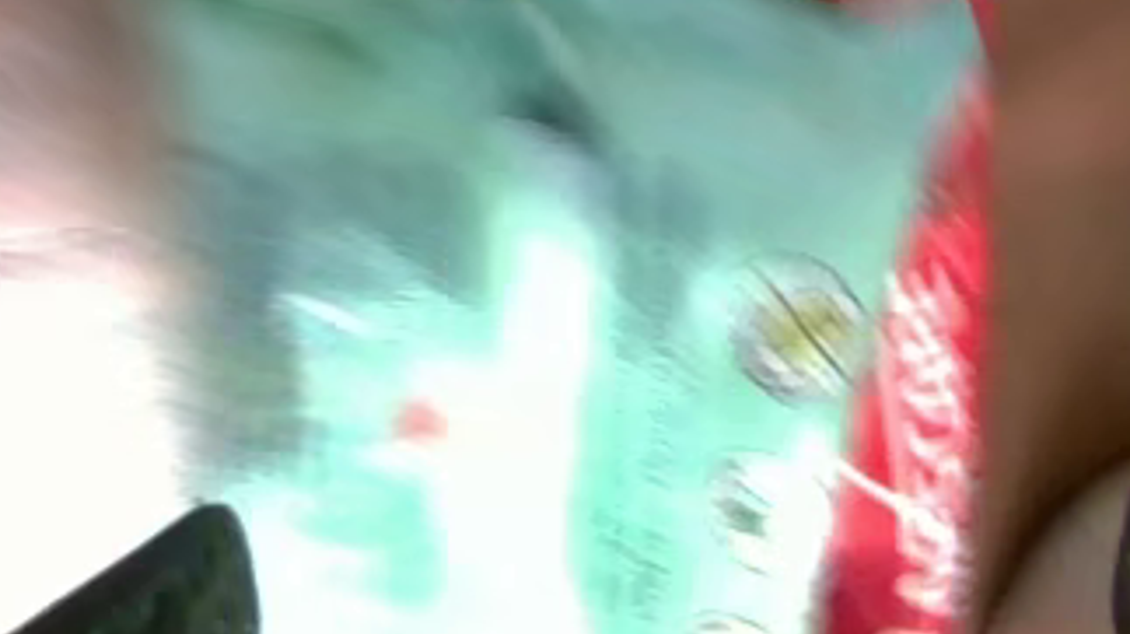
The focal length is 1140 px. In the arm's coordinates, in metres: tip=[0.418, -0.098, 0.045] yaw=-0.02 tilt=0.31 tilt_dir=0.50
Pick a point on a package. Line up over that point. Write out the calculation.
Package: pixel (498, 113)
Spot straight below the gripper: (574, 402)
Error right in the image ≈ -0.008 m
Error up in the image ≈ 0.033 m
Image right, in the arm's axes = (cos(yaw), sin(yaw)) = (cos(-0.02), sin(-0.02)) = (1.000, -0.020)
Image up, in the arm's axes = (-sin(yaw), cos(yaw)) = (0.020, 1.000)
Move = error right × image right + error up × image up = -0.008 × (1.000, -0.020) + 0.033 × (0.020, 1.000) = (-0.007, 0.033) m
Goal = tip + move = (0.418, -0.098) + (-0.007, 0.033) = (0.411, -0.065) m
Length of the move = √((-0.007)² + 0.033²) = 0.034 m
Lined up to begin with (within 0.02 m)? 0.034 ≥ 0.02, so no
